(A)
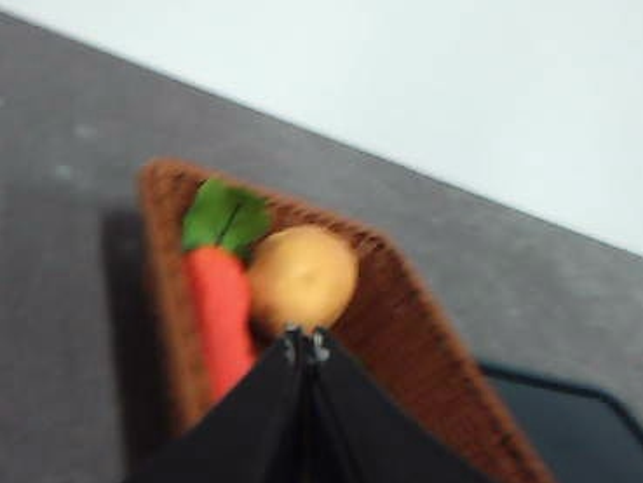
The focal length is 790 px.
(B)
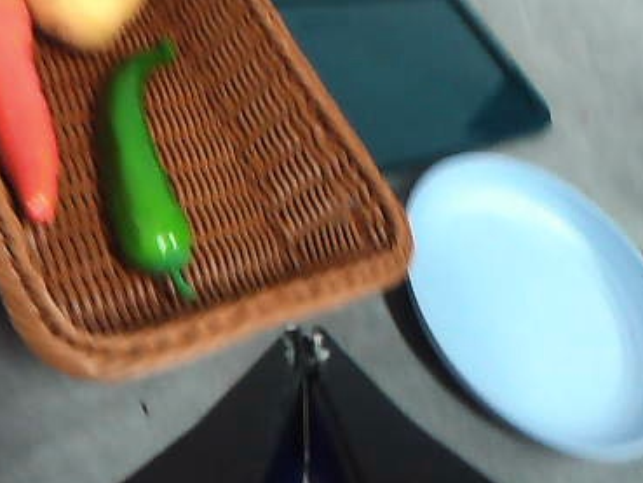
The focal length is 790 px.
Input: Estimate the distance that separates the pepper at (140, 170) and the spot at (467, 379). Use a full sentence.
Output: The vector from the pepper at (140, 170) to the spot at (467, 379) has a length of 8 in.
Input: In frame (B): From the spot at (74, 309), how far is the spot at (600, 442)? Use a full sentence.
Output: Measured point to point, the spot at (74, 309) and the spot at (600, 442) are 12 in apart.
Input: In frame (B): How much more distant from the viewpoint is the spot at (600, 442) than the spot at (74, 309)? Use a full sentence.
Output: The depth gap between the spot at (74, 309) and the farther spot at (600, 442) is 4 in.
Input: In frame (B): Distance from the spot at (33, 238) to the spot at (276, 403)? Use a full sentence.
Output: The spot at (33, 238) lies at a distance from the spot at (276, 403) of about 11 in.
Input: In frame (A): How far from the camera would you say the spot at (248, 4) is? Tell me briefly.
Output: The depth of the spot at (248, 4) is 31 in.
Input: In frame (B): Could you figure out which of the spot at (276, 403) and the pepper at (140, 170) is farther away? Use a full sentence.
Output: Between the spot at (276, 403) and the pepper at (140, 170), the greater distance from the camera belongs to the pepper at (140, 170).
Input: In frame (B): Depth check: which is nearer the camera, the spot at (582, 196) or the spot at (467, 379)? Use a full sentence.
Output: Checking the spot at (582, 196) against the spot at (467, 379), the one with less depth is the spot at (467, 379).
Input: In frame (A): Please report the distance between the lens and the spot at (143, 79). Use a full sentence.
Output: The estimated depth of the spot at (143, 79) from the camera is 29 in.
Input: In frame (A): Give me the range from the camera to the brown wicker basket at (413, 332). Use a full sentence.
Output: The camera sees the brown wicker basket at (413, 332) at a depth of 19 in.
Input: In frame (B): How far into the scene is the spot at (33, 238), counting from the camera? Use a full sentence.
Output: The picture puts the spot at (33, 238) at a depth of 14 in.
